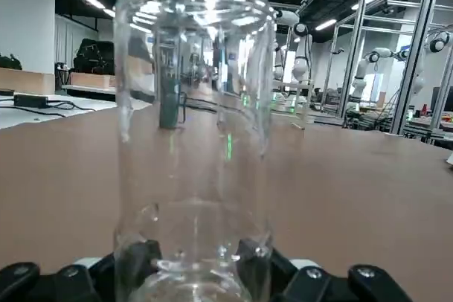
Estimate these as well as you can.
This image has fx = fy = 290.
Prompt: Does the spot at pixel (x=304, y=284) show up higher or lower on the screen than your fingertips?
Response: Lower

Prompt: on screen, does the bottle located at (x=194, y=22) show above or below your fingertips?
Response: Above

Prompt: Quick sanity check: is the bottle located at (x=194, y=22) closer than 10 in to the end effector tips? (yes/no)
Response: Yes

